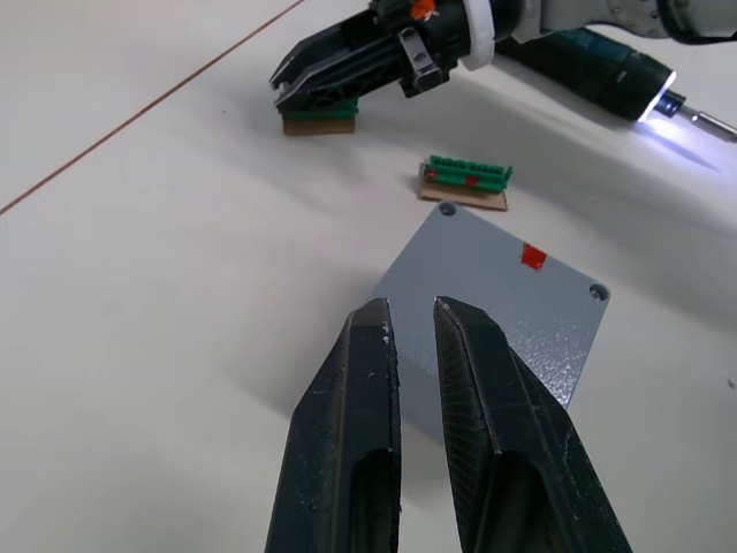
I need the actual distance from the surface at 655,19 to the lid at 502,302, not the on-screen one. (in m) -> 0.168 m
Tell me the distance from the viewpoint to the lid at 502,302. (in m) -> 0.167 m
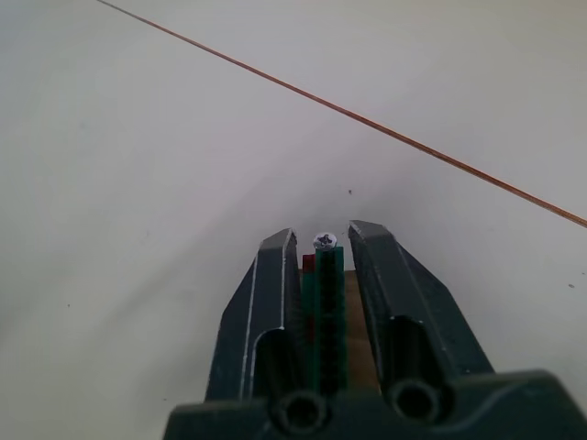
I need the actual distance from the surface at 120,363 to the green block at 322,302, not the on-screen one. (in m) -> 0.064 m
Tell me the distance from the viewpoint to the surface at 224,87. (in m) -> 0.185 m
